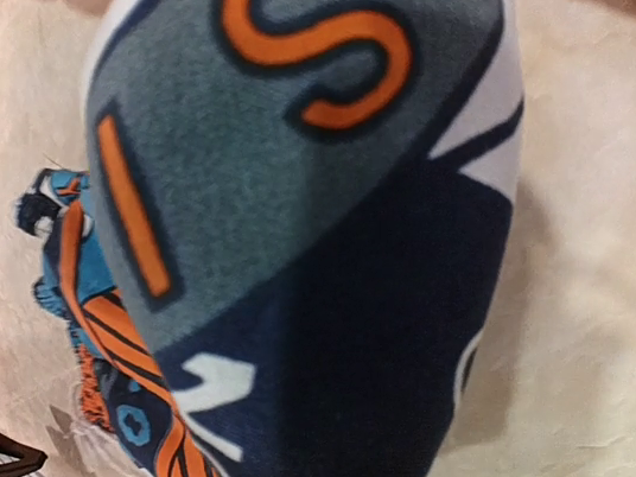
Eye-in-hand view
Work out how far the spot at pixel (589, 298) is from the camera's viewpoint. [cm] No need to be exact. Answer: ~15 cm
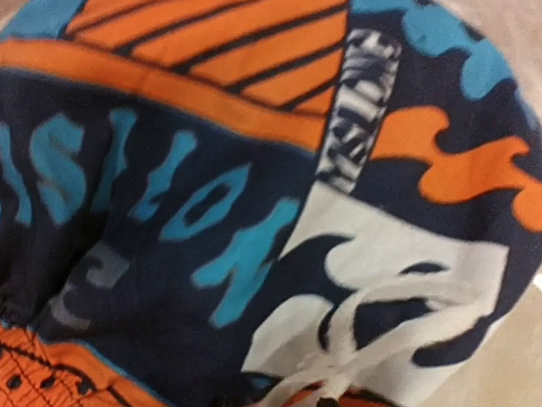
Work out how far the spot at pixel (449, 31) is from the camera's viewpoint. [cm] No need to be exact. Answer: ~12 cm
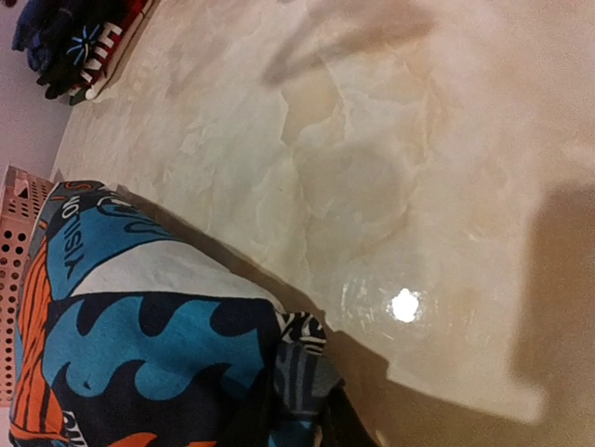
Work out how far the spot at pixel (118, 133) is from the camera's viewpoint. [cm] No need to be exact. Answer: ~25 cm
